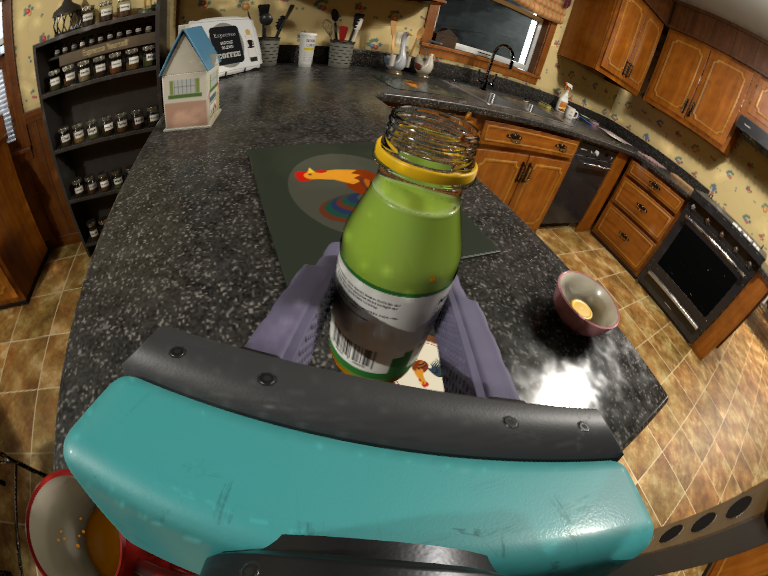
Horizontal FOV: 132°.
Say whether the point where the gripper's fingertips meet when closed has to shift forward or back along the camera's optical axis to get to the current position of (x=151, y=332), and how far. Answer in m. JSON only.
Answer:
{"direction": "forward", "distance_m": 0.087}

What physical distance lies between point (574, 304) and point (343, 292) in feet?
1.300

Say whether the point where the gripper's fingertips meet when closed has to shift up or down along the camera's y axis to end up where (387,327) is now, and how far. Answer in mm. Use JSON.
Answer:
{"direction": "down", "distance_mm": 28}

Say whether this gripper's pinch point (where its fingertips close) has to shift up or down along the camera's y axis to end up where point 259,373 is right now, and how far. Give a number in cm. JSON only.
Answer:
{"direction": "down", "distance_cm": 3.0}

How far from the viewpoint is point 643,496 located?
1036 millimetres

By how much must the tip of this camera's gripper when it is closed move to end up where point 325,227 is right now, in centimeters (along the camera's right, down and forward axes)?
(-8.6, -7.6, 25.5)

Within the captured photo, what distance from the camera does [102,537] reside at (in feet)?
0.428

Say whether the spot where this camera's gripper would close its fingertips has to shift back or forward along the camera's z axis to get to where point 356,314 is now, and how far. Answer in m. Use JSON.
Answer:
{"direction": "back", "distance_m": 0.055}

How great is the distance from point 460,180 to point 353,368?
0.387ft

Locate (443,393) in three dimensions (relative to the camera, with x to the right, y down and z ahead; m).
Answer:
(0.015, 0.026, 0.079)

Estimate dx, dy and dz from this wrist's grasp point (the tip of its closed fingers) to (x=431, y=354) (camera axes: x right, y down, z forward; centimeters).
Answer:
(4.6, 7.9, 13.2)

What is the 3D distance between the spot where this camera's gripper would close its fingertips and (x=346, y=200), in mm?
348

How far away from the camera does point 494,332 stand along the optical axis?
15.26 inches

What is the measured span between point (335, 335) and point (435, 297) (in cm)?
6.4

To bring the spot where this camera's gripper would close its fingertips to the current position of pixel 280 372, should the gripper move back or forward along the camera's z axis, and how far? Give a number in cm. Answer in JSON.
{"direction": "back", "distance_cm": 13.5}

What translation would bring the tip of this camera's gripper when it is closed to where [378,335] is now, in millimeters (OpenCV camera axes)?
(-6, 33, -52)

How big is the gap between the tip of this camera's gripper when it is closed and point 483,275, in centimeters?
28.8

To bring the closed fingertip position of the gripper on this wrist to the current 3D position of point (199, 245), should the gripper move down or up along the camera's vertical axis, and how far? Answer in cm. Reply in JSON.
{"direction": "up", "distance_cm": 4.7}

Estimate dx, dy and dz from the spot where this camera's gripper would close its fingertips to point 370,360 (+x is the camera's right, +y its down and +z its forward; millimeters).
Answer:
(-11, 48, -36)

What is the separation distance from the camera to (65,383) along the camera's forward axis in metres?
0.223
